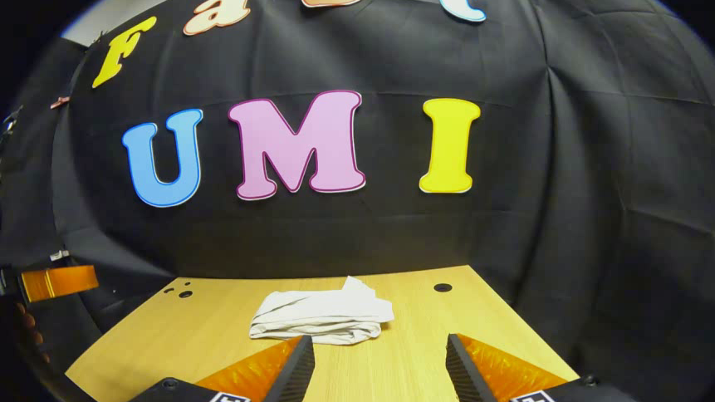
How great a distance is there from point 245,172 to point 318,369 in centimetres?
56.6

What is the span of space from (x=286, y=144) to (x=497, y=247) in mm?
723

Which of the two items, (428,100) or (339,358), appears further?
(428,100)

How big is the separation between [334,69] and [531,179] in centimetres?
68.5

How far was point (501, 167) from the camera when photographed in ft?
2.311

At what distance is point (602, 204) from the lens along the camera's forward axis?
1.737ft

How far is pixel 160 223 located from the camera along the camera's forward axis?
70.2 centimetres

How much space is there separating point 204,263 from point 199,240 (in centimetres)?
10.2

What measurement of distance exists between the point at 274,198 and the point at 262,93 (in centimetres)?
33.4

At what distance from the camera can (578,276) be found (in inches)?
22.68

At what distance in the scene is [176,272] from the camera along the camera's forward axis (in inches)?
30.52

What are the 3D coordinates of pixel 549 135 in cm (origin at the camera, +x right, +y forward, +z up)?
(60.6, 66.9, 25.6)

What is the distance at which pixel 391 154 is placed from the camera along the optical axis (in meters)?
0.688

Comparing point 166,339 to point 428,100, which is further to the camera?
point 428,100

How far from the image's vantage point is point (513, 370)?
0.079 meters

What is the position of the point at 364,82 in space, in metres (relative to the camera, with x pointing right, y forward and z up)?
(0.013, 0.650, 0.361)

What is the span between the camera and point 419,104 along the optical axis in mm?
665

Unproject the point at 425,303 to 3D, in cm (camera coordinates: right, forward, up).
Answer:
(17.4, 61.8, -29.7)

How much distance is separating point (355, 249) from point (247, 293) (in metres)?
0.369

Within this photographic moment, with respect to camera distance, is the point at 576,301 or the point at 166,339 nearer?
the point at 166,339

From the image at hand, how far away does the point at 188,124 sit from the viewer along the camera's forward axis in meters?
0.628
